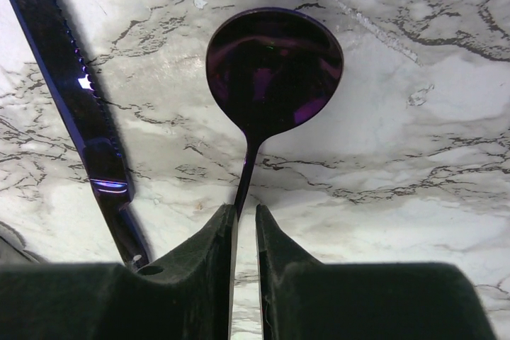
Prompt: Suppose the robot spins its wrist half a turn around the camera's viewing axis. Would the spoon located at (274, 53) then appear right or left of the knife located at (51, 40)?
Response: Left

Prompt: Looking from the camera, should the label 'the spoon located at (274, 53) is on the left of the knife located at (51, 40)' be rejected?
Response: Yes

